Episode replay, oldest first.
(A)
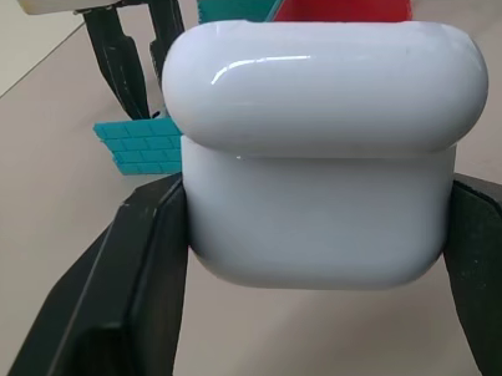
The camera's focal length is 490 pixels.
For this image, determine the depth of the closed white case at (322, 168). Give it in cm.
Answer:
Roughly 8.4 cm
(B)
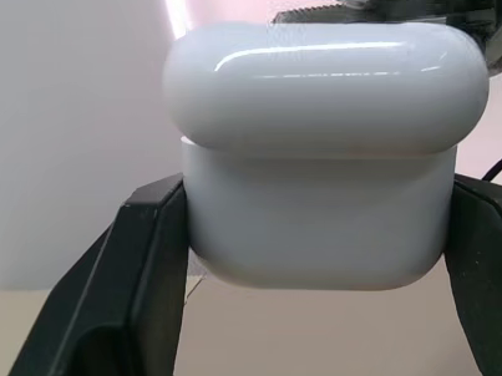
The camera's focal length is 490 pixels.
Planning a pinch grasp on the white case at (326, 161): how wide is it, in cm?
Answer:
Roughly 4.7 cm
